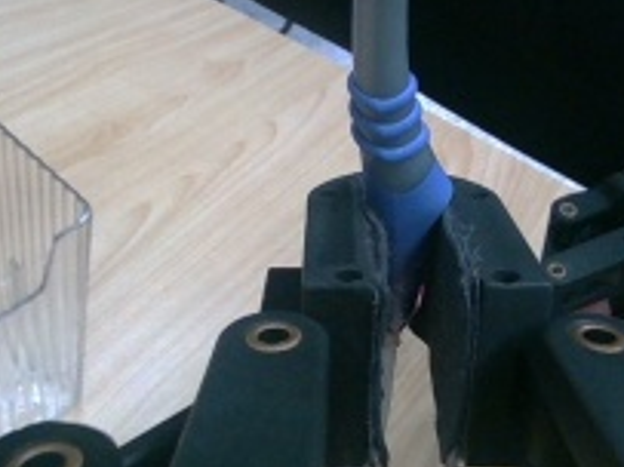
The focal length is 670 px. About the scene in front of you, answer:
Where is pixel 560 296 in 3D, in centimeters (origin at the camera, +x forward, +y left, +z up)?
(18.8, -7.1, -1.8)

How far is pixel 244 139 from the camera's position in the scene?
433mm

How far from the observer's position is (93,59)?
0.462 meters

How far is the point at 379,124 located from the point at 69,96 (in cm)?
38.1

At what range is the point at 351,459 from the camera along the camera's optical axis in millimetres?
84

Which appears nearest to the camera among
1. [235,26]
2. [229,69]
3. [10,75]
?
[10,75]

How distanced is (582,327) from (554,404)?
0.010 m

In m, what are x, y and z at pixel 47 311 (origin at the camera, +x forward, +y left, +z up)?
(0.222, 0.086, -0.025)

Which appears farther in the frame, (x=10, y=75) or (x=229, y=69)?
(x=229, y=69)

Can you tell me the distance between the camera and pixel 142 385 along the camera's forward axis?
0.293 meters

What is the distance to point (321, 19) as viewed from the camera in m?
1.444

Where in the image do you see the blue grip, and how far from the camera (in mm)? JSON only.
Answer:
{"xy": [398, 173], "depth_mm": 93}

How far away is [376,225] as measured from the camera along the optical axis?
0.096 metres

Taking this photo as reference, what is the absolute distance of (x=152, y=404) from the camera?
28.7 centimetres

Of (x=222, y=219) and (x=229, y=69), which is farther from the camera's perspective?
(x=229, y=69)

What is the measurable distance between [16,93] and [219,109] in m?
0.126

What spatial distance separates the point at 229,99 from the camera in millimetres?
462

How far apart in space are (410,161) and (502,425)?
36 millimetres
